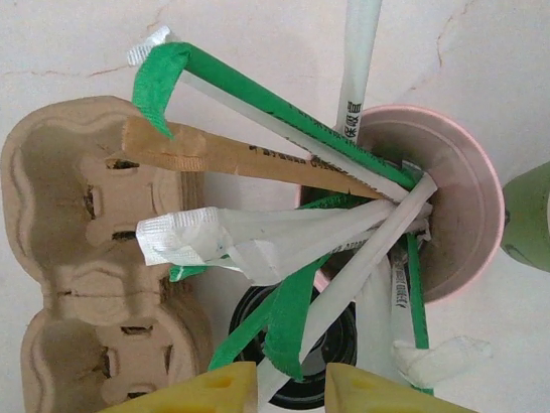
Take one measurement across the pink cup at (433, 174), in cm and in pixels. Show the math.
Actual size: about 8.3 cm
Edge pixels: (405, 106), (477, 276)
Size in the image = sqrt((477 - 405)^2 + (276 - 106)^2) = 185 px
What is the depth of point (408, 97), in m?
0.290
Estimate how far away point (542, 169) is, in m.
0.218
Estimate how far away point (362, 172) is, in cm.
19.1
